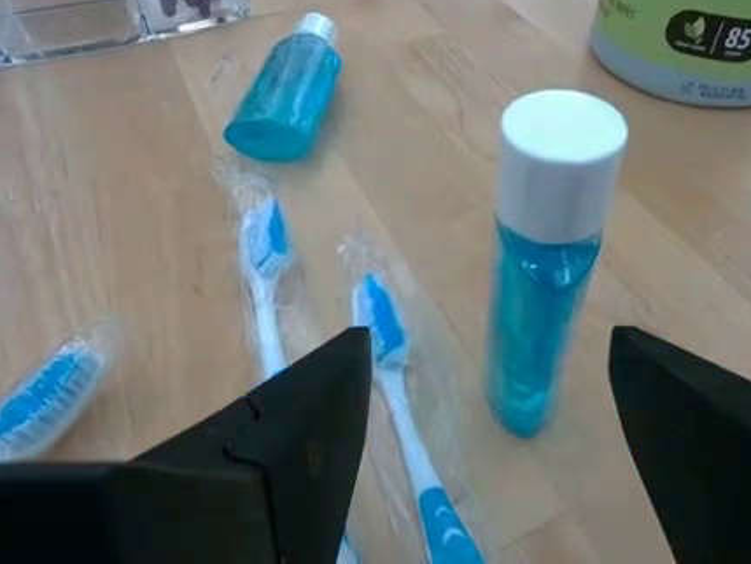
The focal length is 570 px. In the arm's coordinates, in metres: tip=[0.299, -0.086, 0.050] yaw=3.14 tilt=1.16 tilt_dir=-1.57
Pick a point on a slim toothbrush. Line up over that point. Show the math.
Slim toothbrush: pixel (368, 300)
Where the gripper would land: (479, 468)
Gap right in the image ≈ -0.031 m
Gap up in the image ≈ 0.042 m
Image right, in the arm's axes = (cos(yaw), sin(yaw)) = (cos(3.14), sin(3.14)) = (-1.000, 0.002)
Image up, in the arm's axes = (-sin(yaw), cos(yaw)) = (-0.002, -1.000)
Move = gap right · image right + gap up · image up = -0.031 · (-1.000, 0.002) + 0.042 · (-0.002, -1.000) = (0.031, -0.042) m
Target = tip + move = (0.299, -0.086) + (0.031, -0.042) = (0.330, -0.128) m
Distance to move = √(0.031² + (-0.042)²) = 0.052 m
Already lined up (within 0.02 m)? 0.052 ≥ 0.02, so no
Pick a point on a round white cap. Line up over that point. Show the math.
Round white cap: pixel (562, 146)
Where the gripper would land: (479, 468)
Gap right in the image ≈ 0.011 m
Gap up in the image ≈ 0.015 m
Image right, in the arm's axes = (cos(yaw), sin(yaw)) = (cos(3.14), sin(3.14)) = (-1.000, 0.002)
Image up, in the arm's axes = (-sin(yaw), cos(yaw)) = (-0.002, -1.000)
Move = gap right · image right + gap up · image up = 0.011 · (-1.000, 0.002) + 0.015 · (-0.002, -1.000) = (-0.011, -0.015) m
Target = tip + move = (0.299, -0.086) + (-0.011, -0.015) = (0.288, -0.101) m
Distance to move = √((-0.011)² + (-0.015)²) = 0.019 m
Already lined up (within 0.02 m)? 0.019 < 0.02, so yes
